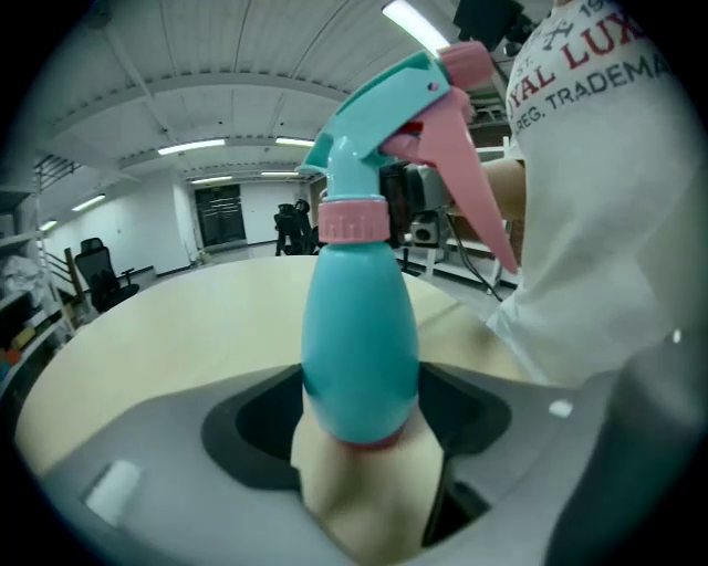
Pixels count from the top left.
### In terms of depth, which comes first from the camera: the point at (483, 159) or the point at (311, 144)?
point at (483, 159)

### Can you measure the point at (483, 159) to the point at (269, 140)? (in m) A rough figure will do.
4.2

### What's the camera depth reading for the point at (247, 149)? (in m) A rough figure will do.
3.1

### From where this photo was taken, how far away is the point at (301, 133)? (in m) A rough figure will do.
2.9

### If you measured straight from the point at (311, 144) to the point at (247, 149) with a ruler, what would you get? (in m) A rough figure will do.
2.0

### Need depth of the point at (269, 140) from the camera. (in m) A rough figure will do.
2.8

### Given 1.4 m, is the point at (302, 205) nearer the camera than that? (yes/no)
no

